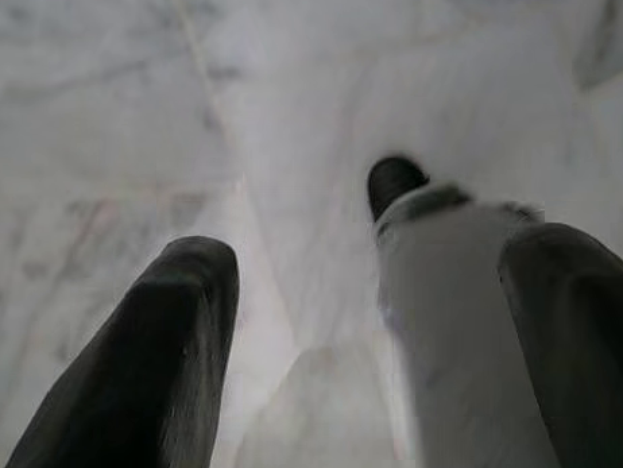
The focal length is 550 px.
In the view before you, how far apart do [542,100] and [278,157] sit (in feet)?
0.949

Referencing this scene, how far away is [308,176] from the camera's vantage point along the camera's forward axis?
2.012 feet

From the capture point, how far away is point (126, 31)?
602 millimetres

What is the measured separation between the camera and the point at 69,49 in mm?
616

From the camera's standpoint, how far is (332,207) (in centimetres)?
61.7

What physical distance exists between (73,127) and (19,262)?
0.613 feet

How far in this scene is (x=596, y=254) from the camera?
82 millimetres

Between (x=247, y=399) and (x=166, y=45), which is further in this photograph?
(x=247, y=399)

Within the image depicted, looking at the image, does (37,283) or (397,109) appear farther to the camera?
(37,283)

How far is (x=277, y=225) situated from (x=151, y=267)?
54.7 centimetres

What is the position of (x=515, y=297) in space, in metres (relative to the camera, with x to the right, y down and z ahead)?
(0.036, 0.011, 0.095)

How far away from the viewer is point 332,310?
2.113ft

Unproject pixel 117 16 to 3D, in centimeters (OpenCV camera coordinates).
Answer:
(-21.1, -23.7, 60.0)

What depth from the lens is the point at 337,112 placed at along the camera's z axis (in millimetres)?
593

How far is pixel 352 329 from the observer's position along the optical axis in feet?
2.115

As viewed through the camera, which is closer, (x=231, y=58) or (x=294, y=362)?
(x=231, y=58)

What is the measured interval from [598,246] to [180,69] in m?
0.582

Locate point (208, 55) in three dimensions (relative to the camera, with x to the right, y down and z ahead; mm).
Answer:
(-112, -194, 597)

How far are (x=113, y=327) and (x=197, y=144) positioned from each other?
572 mm

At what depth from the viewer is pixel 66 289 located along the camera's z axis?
27.14 inches

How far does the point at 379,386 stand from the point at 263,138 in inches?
12.61
